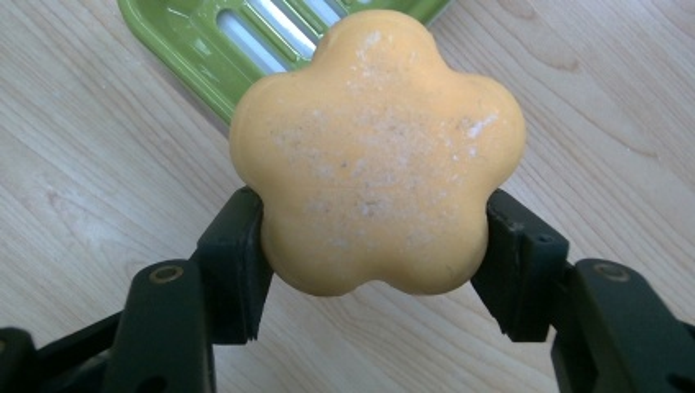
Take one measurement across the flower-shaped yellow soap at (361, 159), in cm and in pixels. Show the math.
Actual size ≈ 5.9 cm
Edges: (259, 81), (485, 253)
Size in the image = √((485 - 259)² + (253 - 81)²) = 284 px
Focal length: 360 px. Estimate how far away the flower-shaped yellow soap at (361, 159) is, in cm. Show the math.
Distance = focal length × actual size / size in the image = 360 × 5.9 / 284 = 7.5 cm
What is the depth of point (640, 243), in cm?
18.0
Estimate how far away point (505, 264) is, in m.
0.075
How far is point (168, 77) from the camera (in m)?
0.163
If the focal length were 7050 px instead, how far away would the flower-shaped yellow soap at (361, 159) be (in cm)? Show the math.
Distance = focal length × actual size / size in the image = 7050 × 5.9 / 284 = 146.5 cm
